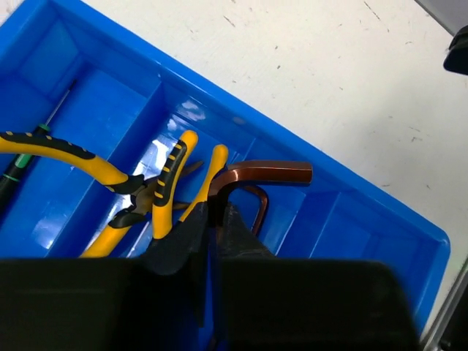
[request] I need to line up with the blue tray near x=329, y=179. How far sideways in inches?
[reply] right by 3.2
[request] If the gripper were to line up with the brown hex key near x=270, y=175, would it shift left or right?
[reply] right
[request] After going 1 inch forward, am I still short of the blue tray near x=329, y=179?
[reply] yes
